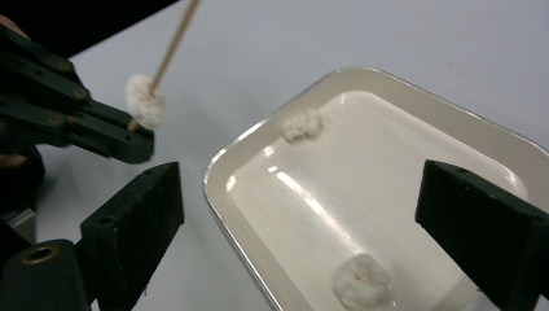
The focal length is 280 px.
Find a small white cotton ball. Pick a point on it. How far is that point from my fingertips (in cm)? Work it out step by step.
Where the fingertips would meet: at (296, 171), depth ≈ 11.2 cm
Small white cotton ball: at (145, 104), depth ≈ 12.5 cm
Forward = object depth - fingertip depth = 12.5 - 11.2 = 1.3 cm
Right of the fingertips ≈ -6.6 cm
Down from the fingertips ≈ -2.9 cm
Straight-line distance = √(forward² + right² + down²) = √(1.3² + (-6.6)² + (-2.9)²) = 7.3 cm
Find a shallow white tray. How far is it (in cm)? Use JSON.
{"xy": [313, 197], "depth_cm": 17.3}
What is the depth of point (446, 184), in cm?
8.4
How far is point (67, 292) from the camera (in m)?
0.05
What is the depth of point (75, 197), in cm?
22.9
